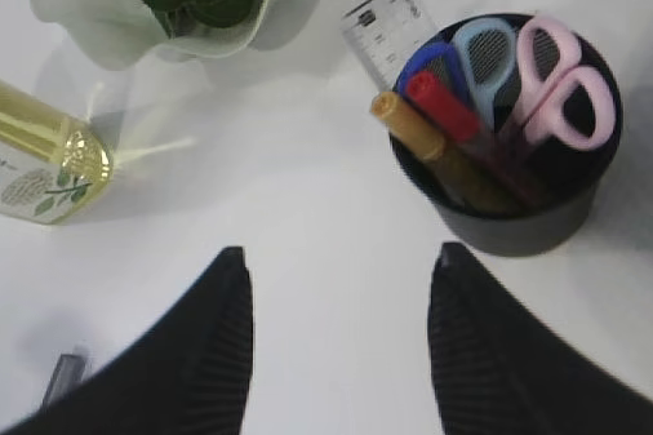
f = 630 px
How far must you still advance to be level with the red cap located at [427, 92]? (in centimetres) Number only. 10.9
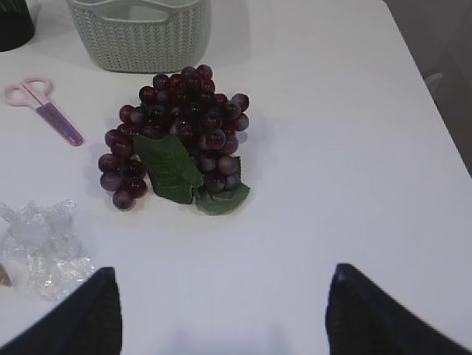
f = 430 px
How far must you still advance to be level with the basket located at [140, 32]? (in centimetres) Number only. 39.4
